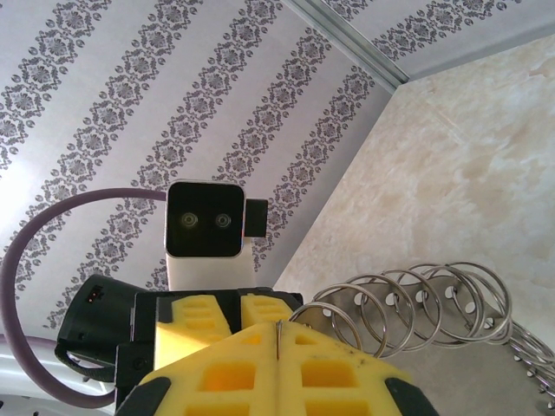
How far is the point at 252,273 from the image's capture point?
206 mm

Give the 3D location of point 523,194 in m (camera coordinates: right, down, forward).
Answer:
(0.252, -0.018, 0.346)

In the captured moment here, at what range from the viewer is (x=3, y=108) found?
24.72 inches

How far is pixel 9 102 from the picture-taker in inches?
24.73

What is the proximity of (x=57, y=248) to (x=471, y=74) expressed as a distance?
825 mm

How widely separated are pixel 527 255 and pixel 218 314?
30.4 cm

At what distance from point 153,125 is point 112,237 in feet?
0.823

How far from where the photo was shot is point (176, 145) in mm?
715

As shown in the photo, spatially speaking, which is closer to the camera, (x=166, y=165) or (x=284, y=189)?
(x=166, y=165)

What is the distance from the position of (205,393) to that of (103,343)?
19.8cm

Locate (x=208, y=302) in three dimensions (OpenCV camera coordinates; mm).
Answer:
(-31, 41, 152)

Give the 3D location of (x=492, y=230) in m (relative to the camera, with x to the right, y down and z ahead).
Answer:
(0.225, 0.020, 0.354)

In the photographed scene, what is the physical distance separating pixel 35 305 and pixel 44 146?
1.074 ft

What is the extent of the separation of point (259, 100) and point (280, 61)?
0.315ft

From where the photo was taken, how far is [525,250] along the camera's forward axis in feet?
1.026

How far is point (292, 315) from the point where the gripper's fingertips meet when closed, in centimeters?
4.3

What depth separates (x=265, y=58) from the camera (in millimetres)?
731

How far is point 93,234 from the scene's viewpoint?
70.1 cm

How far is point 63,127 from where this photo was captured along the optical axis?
65.8cm

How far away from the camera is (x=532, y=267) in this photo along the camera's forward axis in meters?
0.299

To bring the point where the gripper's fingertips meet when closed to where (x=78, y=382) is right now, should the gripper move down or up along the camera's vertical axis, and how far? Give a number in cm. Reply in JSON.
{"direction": "down", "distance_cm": 10.5}

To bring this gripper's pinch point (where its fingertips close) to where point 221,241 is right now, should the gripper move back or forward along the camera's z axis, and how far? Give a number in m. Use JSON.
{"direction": "forward", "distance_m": 0.097}

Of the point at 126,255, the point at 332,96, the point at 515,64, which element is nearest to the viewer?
the point at 515,64

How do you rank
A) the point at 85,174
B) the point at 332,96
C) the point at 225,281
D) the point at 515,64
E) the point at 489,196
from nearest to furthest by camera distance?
1. the point at 225,281
2. the point at 489,196
3. the point at 515,64
4. the point at 85,174
5. the point at 332,96

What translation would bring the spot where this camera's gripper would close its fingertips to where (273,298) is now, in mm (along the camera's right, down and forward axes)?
(-3, 6, 70)

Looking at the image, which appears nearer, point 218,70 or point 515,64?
point 515,64

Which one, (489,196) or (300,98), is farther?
(300,98)
